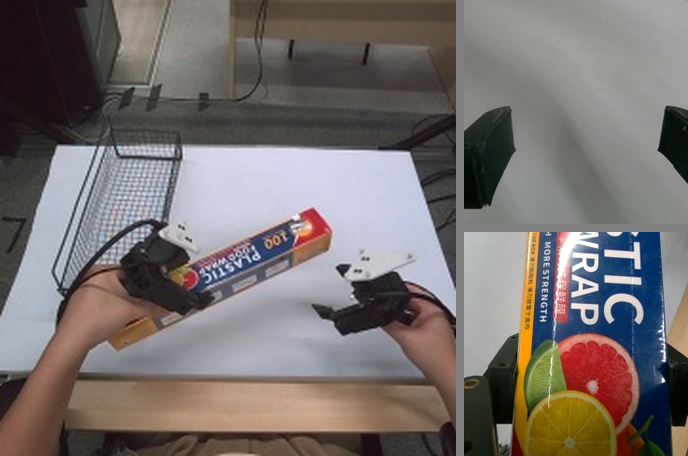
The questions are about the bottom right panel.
Looking through the camera, the plastic wrap box at [593, 348] is about 8 cm away.
Pixel [563, 409] has a depth from the camera of 7 cm.
Pixel [546, 384] lies at roughly 7 cm from the camera.
Measured from the camera, pixel [595, 395] is 7 cm away.
From the lens, pixel [585, 309] is about 8 cm away.
